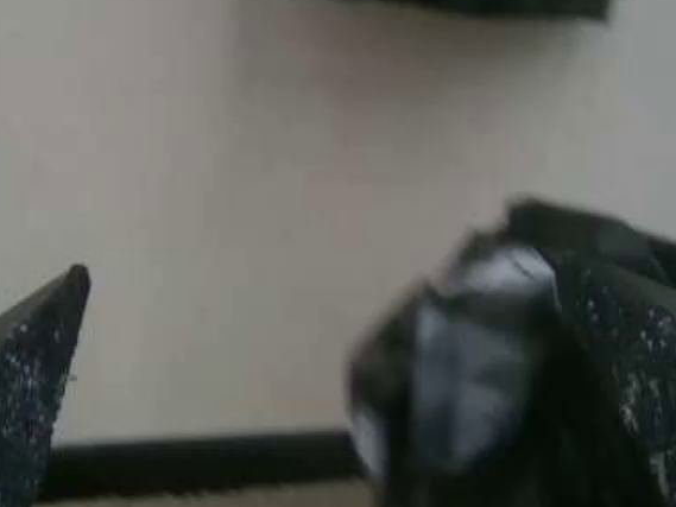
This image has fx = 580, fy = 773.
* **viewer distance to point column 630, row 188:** 0.615 m
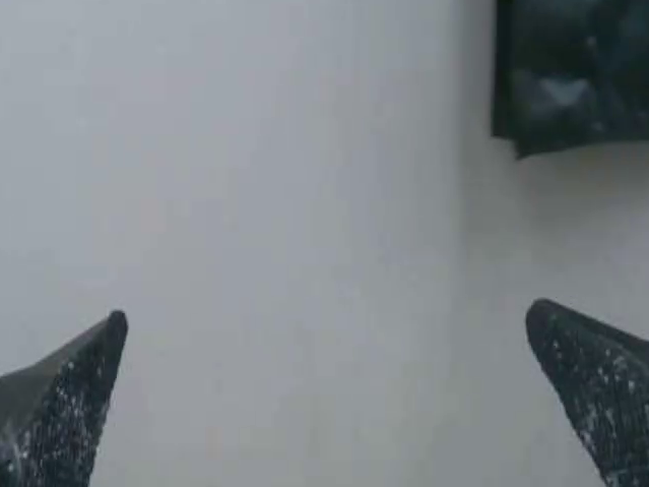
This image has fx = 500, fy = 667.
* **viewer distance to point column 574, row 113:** 0.453 m
